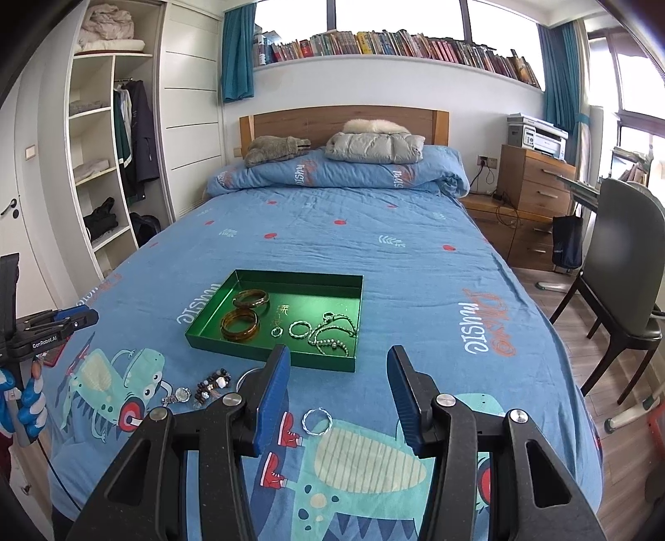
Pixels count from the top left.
1. Of the spot at (311, 186) and the spot at (191, 212), which lies nearer to the camera?
the spot at (191, 212)
2. which of the wooden dresser at (536, 183) and the green tray at (233, 283) does the camera see from farther away
the wooden dresser
3. Judging by depth only, is the spot at (331, 76) nearer to the viewer than the spot at (374, 357)? True or false?
false
4. Please give distance of the spot at (374, 357) from the wooden dresser at (536, 183).
167.3 cm
5. Do you think the spot at (292, 239) or the watch at (178, 395) is closer to the camera?
the watch at (178, 395)
6. From the camera, how far is the spot at (503, 336)?
40.7 cm
7. Find the distance between the green tray at (233, 283) and the watch at (178, 395).
29.6 cm
